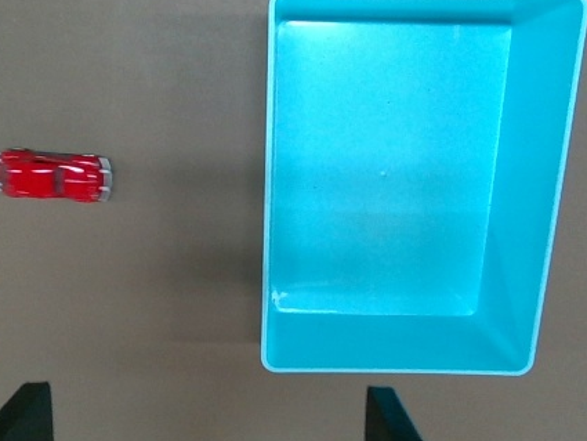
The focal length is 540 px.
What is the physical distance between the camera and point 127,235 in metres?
0.535

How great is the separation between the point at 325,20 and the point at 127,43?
18.6 cm

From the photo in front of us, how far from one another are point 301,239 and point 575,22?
0.298 m

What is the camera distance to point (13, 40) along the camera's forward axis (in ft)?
1.566

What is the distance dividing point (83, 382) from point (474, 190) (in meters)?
0.461

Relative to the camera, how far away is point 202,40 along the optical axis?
49.0cm

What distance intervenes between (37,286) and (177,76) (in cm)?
26.4

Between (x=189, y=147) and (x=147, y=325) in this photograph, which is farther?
(x=147, y=325)

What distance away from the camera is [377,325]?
21.78 inches

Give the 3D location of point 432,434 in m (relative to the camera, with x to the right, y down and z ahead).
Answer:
(0.155, 0.240, 0.618)

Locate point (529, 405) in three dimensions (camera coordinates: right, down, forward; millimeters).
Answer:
(259, 204, 615)

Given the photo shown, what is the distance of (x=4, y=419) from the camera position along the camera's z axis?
0.123 meters

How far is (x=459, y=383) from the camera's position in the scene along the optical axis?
1.976 feet

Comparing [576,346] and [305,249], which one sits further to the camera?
[576,346]

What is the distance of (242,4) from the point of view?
1.588 feet

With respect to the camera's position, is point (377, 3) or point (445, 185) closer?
point (377, 3)

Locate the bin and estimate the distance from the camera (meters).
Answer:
(544, 174), 0.461 meters

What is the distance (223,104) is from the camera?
0.507 meters
